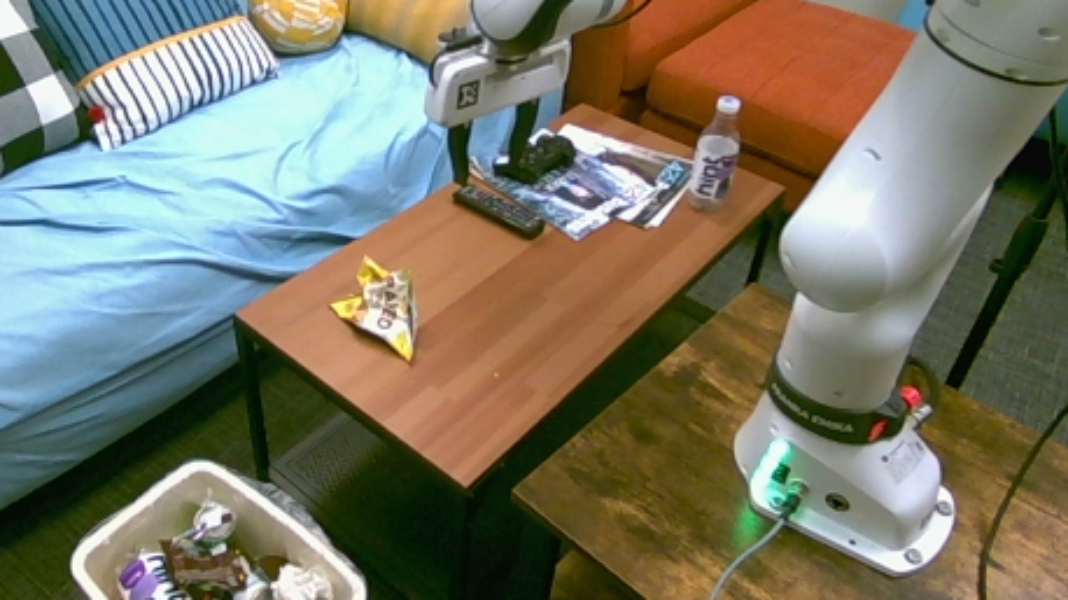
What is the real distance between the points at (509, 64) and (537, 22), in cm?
18.2
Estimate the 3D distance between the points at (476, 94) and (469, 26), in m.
0.076
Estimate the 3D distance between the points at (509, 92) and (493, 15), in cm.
21.3
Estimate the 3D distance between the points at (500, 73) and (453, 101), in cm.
7.1
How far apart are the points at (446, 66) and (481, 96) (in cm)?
6.7
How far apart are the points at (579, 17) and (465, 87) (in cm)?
17.7
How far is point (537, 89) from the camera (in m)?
1.114
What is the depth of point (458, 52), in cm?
102.3
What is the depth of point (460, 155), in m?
1.099
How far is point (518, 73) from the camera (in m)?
1.080
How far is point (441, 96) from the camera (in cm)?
102.2
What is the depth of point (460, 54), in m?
1.026
